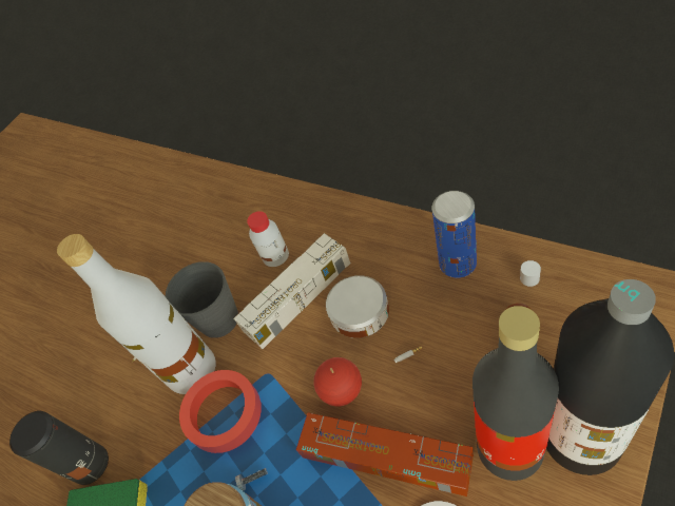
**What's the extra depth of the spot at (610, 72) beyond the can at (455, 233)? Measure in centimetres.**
146.2 cm

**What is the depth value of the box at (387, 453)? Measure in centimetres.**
67.7 cm

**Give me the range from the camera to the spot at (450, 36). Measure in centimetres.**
253.5 cm

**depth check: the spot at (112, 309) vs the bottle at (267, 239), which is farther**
The bottle at (267, 239)

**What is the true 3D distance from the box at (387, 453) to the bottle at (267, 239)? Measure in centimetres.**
35.1 cm

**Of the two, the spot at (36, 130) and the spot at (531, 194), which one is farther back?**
The spot at (531, 194)

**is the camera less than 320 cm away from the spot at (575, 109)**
Yep

